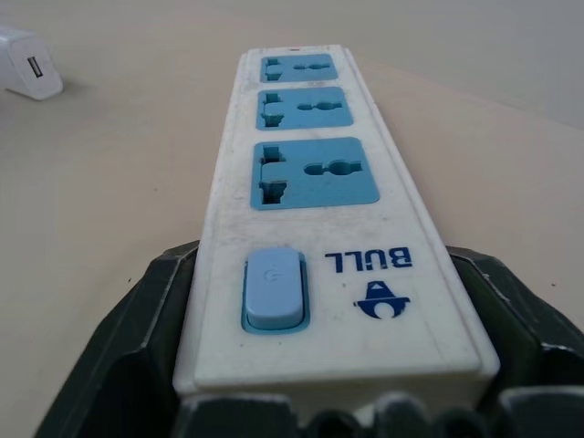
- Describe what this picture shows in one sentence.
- A dark gripper is around a white power strip with blue sockets and a blue switch, with a small white USB charger off to the left on a pale surface.
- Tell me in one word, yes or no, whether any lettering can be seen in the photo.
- Yes
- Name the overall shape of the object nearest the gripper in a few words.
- A long rectangular block
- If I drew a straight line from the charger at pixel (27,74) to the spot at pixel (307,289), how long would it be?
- roughly 24.9 centimeters
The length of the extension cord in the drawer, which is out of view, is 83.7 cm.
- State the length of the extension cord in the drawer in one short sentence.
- The extension cord in the drawer is 83.7 cm long.
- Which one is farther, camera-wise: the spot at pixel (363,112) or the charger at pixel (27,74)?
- the charger at pixel (27,74)
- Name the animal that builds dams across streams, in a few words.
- The beaver
